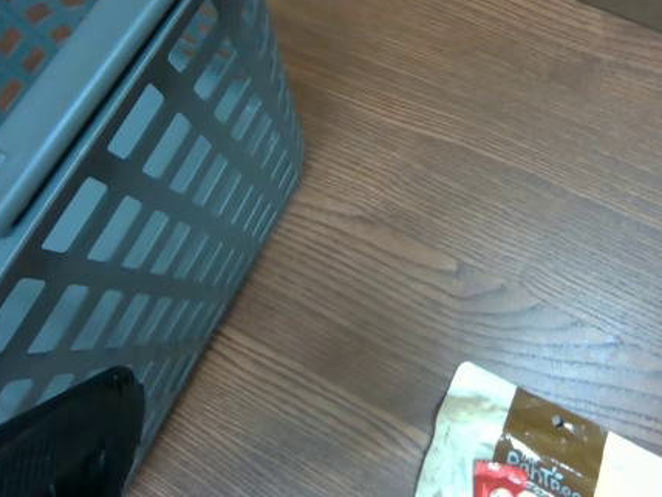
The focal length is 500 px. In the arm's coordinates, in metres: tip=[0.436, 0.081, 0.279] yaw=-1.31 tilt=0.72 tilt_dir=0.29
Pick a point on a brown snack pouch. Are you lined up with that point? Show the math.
Brown snack pouch: at (500, 426)
Spot straight below the gripper: (409, 367)
Offset right in the picture ≈ 0.062 m
Offset up in the picture ≈ -0.038 m
Picture right, in the arm's axes = (cos(yaw), sin(yaw)) = (cos(-1.31), sin(-1.31)) = (0.258, -0.966)
Picture up, in the arm's axes = (-sin(yaw), cos(yaw)) = (0.966, 0.258)
Move = offset right × picture right + offset up × picture up = 0.062 × (0.258, -0.966) + (-0.038) × (0.966, 0.258) = (-0.021, -0.070) m
Goal = tip + move = (0.436, 0.081) + (-0.021, -0.070) = (0.415, 0.011) m
Distance to move = √((-0.021)² + (-0.070)²) = 0.073 m
Lined up (within 0.02 m)? 0.073 ≥ 0.02, so no
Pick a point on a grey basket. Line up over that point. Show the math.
Grey basket: at (84, 251)
Spot straight below the gripper: (409, 367)
Offset right in the picture ≈ -0.121 m
Offset up in the picture ≈ 0.044 m
Picture right, in the arm's axes = (cos(yaw), sin(yaw)) = (cos(-1.31), sin(-1.31)) = (0.258, -0.966)
Picture up, in the arm's axes = (-sin(yaw), cos(yaw)) = (0.966, 0.258)
Move = offset right × picture right + offset up × picture up = -0.121 × (0.258, -0.966) + 0.044 × (0.966, 0.258) = (0.011, 0.128) m
Goal = tip + move = (0.436, 0.081) + (0.011, 0.128) = (0.447, 0.209) m
Distance to move = √(0.011² + 0.128²) = 0.128 m
Lined up to begin with (within 0.02 m)? 0.128 ≥ 0.02, so no
